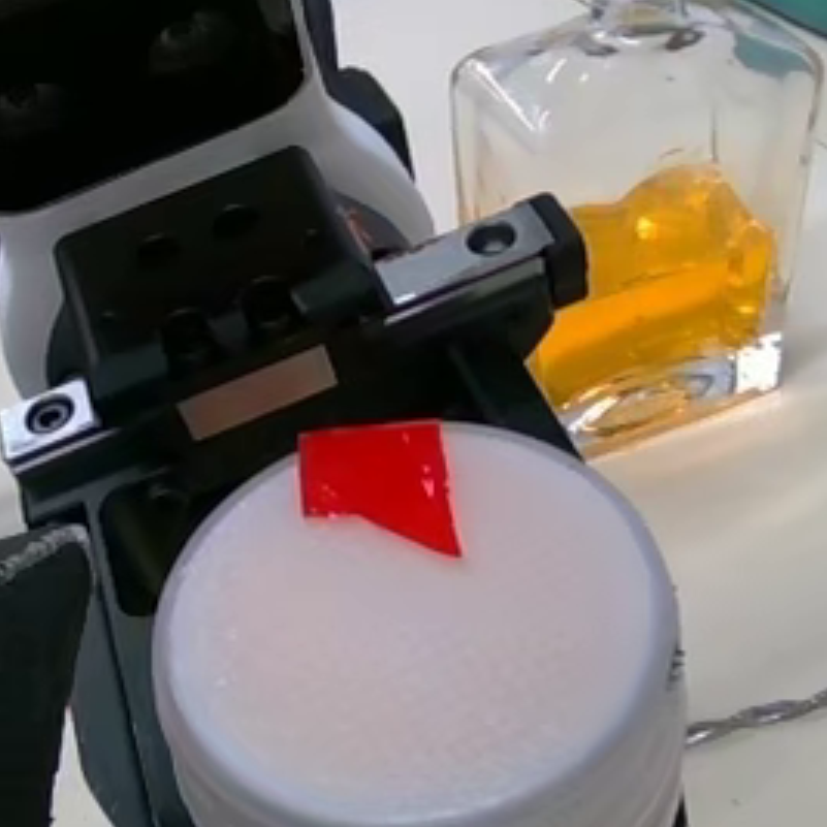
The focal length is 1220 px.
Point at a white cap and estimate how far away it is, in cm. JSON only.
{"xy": [425, 744], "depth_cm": 7.7}
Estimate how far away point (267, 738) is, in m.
0.08
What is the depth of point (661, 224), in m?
0.34
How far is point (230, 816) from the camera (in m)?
0.08
